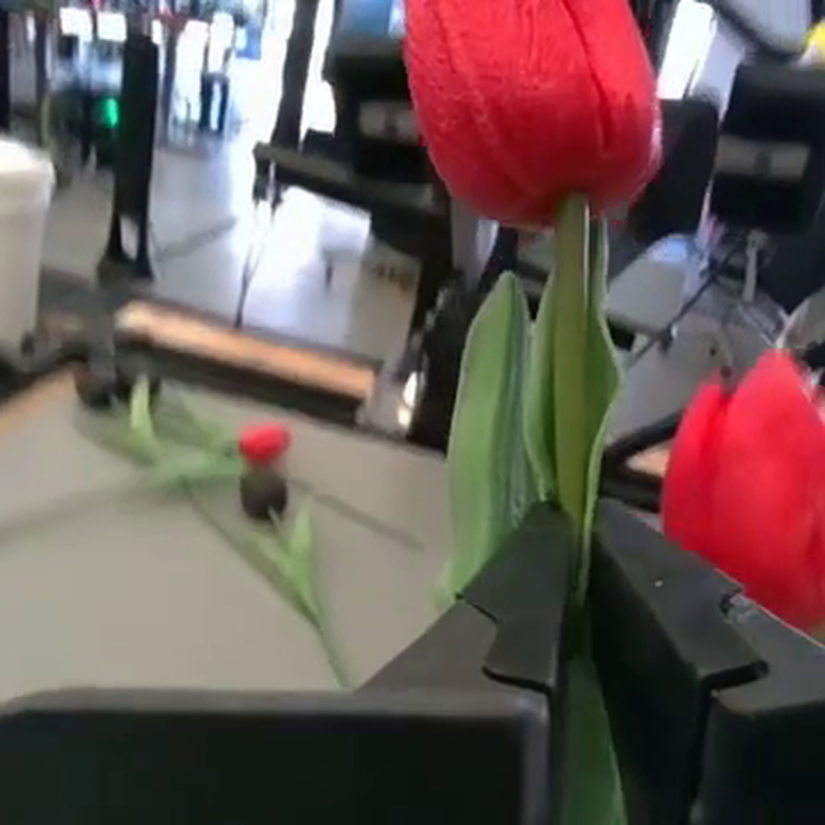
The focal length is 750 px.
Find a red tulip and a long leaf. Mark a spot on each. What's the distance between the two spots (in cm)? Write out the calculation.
Red tulip: at (532, 83), depth ≈ 9.6 cm
Long leaf: at (491, 493), depth ≈ 11.8 cm
Difference across the image ≈ 5.6 cm
Depth difference = 11.8 − 9.6 = 2.2 cm
Total distance = √(difference across the image² + depth difference²) = √(5.6² + 2.2²) = 6.0 cm
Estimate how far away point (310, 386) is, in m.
0.781
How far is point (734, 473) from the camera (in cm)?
12.0
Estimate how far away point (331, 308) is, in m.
3.430
